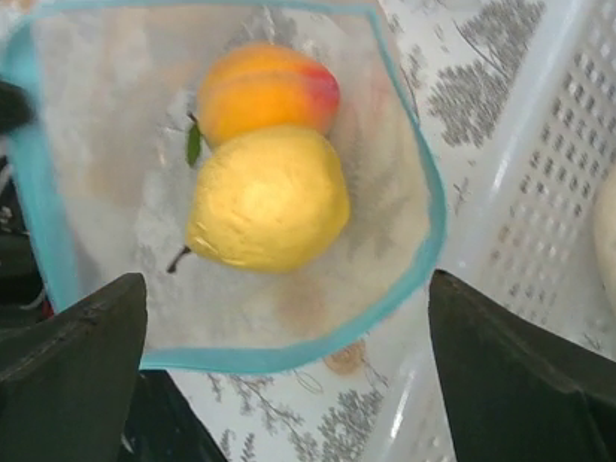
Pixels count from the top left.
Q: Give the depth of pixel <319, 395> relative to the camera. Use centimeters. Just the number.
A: 36.5
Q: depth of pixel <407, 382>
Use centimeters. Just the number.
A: 22.7
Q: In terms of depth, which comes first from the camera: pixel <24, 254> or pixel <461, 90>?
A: pixel <461, 90>
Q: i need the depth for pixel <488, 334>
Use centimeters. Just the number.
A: 10.6
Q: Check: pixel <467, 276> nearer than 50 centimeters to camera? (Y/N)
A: Y
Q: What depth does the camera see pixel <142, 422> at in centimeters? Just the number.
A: 43.5
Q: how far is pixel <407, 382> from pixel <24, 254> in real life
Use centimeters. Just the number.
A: 35.5
